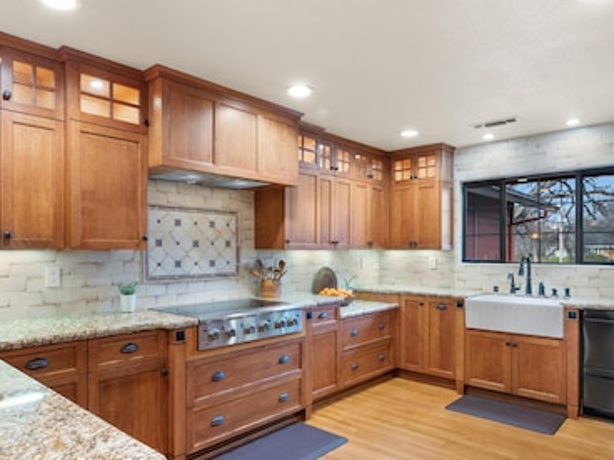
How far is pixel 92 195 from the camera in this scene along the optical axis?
2.69m

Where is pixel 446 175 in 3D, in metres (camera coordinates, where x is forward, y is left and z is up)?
(5.06, -1.50, 0.57)

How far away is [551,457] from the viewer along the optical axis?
2.94 m

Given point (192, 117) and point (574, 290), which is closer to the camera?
point (192, 117)

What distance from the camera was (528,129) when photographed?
14.4ft

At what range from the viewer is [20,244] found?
243 cm

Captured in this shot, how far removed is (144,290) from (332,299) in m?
1.56

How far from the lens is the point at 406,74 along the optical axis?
10.1 ft

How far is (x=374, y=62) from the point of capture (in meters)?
2.88

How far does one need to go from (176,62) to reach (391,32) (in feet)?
4.20

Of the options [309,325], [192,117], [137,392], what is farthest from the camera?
[309,325]

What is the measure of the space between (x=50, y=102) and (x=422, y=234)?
3.71m

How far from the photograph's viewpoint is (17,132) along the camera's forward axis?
8.06 feet

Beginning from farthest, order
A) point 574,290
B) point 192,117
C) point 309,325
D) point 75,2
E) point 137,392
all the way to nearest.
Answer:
1. point 574,290
2. point 309,325
3. point 192,117
4. point 137,392
5. point 75,2

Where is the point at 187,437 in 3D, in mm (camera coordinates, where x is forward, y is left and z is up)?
(2715, 730, -1270)

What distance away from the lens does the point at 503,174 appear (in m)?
4.85

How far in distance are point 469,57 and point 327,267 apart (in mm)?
2657

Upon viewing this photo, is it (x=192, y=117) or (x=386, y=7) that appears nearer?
(x=386, y=7)

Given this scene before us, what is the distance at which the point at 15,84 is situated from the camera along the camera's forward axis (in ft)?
8.12

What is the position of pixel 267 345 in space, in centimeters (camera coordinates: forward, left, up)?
(325, 29, -84)

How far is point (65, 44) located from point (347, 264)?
11.5 feet

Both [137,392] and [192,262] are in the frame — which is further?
[192,262]

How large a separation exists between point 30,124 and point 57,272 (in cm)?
91
